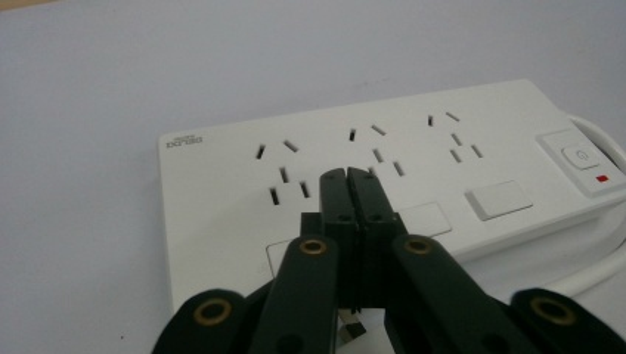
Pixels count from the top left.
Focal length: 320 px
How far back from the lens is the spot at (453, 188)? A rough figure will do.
It's 14 centimeters away.
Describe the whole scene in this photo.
A white power strip with slotted outlets lies on a plain, pale surface, with a white cable at its right end. The black jaws of a gripper reach in from the bottom of the view, in front of the strip.
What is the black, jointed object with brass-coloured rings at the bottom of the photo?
It is the gripper, with its two jaws close together.
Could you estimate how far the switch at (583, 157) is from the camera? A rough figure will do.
It's roughly 16 centimeters from the lens.
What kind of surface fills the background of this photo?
A plain, pale grey-white surface
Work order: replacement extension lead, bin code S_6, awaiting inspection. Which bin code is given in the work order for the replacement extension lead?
S_6
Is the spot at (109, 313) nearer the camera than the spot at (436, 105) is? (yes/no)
yes
